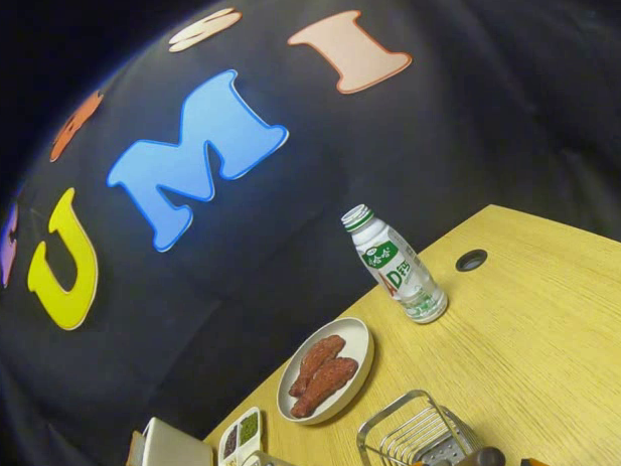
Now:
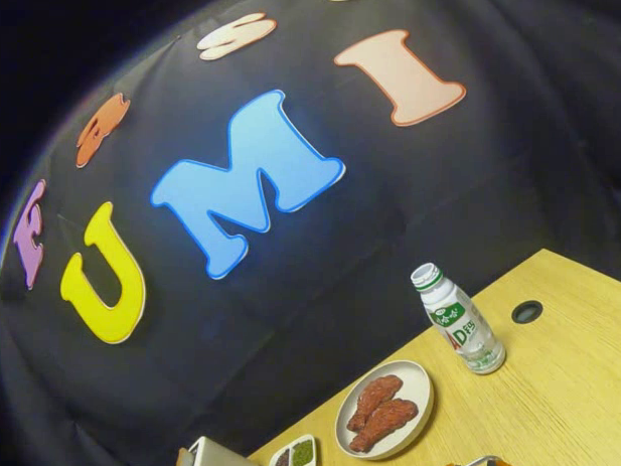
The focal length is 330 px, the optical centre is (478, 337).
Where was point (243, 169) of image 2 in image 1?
[191, 143]
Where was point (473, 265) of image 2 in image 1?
[419, 222]
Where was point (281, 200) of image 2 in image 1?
[226, 169]
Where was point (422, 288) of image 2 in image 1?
[351, 228]
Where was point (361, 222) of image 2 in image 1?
[304, 185]
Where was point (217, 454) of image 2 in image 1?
[168, 435]
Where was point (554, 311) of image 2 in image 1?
[498, 256]
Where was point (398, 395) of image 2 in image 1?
[340, 354]
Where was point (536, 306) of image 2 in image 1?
[482, 254]
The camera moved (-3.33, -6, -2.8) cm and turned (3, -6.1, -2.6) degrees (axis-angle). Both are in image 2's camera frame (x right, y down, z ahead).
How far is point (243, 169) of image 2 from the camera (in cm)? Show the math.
In image 1: (191, 143)
Lens distortion: too large to triangulate
Depth: about 41.1 cm
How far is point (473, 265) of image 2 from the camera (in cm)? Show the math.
In image 1: (419, 222)
Lens distortion: too large to triangulate
Depth: about 68.3 cm
